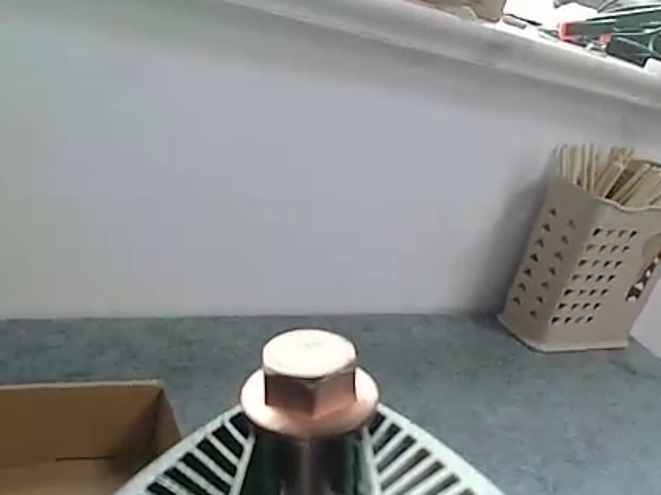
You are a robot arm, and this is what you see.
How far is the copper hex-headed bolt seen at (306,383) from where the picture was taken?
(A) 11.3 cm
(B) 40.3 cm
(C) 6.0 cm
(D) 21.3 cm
A
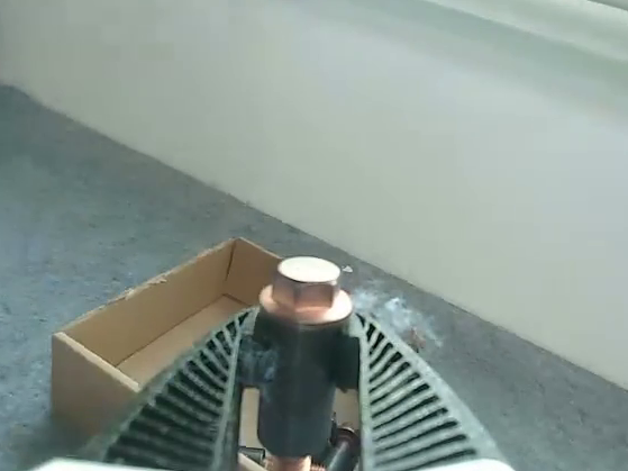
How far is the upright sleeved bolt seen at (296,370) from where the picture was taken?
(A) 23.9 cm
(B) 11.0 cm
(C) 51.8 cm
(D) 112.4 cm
B
